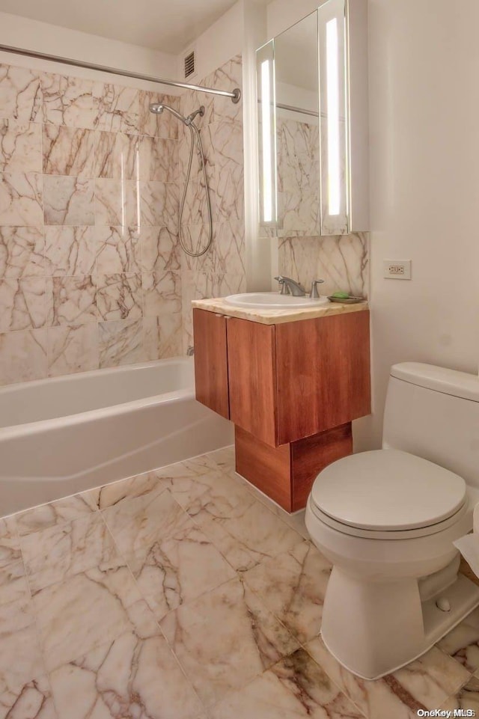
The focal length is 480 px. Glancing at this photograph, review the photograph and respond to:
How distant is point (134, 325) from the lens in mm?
3164

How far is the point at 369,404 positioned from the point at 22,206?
2158 mm

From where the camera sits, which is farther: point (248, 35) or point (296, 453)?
point (248, 35)

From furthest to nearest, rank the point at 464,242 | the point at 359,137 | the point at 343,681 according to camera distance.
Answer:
the point at 359,137 → the point at 464,242 → the point at 343,681

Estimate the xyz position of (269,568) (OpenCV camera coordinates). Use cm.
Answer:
(11, 76, 174)

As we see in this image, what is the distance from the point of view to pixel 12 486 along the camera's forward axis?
2.09 meters

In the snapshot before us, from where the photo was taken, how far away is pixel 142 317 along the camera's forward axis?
10.5 ft

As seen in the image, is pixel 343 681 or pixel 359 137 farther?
pixel 359 137

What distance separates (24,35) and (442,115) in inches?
90.2

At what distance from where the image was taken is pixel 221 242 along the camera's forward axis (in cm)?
285

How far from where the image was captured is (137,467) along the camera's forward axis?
2402 mm

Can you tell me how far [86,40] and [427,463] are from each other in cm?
293

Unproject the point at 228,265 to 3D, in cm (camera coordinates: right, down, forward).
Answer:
(-6, -55, 281)

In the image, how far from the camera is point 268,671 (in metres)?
1.33

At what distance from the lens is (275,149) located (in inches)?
93.4

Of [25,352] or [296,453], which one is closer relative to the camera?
[296,453]

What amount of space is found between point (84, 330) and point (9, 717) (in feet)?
6.92

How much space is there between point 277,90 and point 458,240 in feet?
4.08

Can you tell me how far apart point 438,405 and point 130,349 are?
214 cm

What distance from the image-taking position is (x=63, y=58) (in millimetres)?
2070

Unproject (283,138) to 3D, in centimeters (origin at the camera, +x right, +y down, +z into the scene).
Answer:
(21, -107, 231)

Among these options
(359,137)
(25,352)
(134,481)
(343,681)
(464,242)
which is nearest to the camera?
(343,681)

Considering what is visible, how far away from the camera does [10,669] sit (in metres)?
1.35
